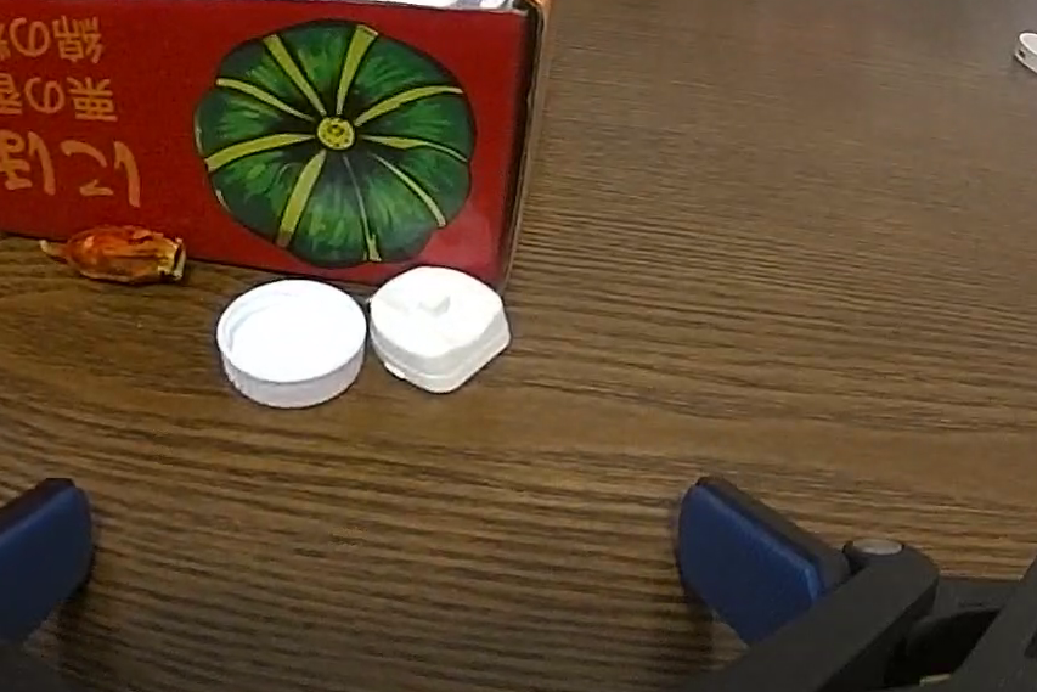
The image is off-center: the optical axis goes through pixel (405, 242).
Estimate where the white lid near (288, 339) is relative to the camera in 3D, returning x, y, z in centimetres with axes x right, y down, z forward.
-2.1, 1.3, 18.6
